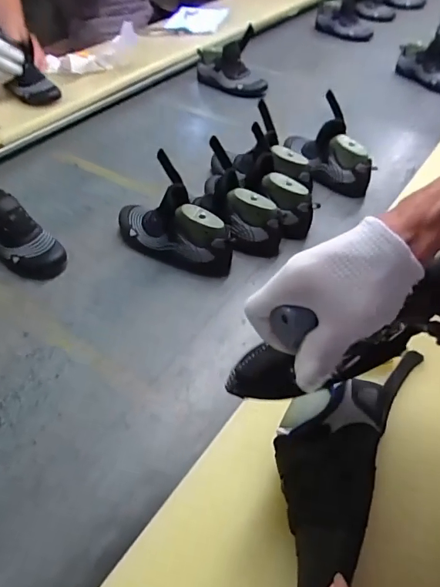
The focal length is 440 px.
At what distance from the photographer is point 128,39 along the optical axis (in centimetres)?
122.2

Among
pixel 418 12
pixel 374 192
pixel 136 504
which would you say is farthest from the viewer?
pixel 418 12

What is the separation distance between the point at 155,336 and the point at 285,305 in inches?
14.40

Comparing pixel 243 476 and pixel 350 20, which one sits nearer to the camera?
pixel 243 476

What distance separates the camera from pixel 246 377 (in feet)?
1.198

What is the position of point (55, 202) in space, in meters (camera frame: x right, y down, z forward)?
(-0.322, -0.175, 0.854)

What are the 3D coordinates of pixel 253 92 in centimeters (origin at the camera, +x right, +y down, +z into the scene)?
(9.4, -55.9, 124.9)

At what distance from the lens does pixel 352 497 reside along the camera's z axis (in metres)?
0.357

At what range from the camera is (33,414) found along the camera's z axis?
547mm

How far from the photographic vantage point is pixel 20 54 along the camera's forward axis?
1.051m

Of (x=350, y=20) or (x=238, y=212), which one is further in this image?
(x=350, y=20)

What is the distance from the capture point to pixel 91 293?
0.699 metres

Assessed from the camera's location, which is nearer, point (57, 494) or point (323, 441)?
point (323, 441)

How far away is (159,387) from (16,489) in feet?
0.660

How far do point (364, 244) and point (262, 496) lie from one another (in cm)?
26.9

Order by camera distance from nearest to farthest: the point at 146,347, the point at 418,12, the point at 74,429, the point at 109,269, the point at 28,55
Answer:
the point at 74,429 < the point at 146,347 < the point at 109,269 < the point at 28,55 < the point at 418,12

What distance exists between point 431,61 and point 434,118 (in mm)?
185

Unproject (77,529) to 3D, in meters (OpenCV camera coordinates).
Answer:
(-0.150, 0.248, 0.444)

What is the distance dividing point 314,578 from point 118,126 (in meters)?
1.086

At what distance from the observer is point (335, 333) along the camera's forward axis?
29.3cm

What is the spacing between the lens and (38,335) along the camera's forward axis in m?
0.634

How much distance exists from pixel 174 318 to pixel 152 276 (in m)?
0.102

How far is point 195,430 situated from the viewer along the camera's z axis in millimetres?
522
